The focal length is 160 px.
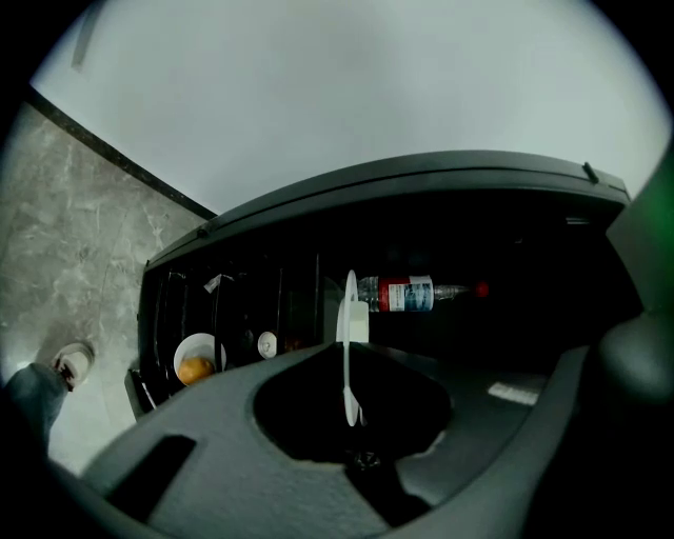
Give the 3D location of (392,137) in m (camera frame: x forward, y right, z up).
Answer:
(0.280, 0.118, 0.289)

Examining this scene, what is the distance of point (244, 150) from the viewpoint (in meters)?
0.307

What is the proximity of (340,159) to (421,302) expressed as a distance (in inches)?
14.40

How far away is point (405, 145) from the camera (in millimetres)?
295

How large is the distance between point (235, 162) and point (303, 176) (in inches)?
7.68

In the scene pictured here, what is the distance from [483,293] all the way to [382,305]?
0.554 ft

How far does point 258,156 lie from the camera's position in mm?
330

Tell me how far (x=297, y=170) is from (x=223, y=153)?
0.673ft

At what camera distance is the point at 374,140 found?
11.51 inches

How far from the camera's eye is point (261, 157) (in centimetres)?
33.3

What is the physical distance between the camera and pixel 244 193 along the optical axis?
45.1cm

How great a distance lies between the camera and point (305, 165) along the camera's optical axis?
367 millimetres

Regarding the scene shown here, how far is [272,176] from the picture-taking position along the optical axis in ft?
1.299

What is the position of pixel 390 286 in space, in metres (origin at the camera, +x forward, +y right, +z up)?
(0.219, 0.074, -0.026)
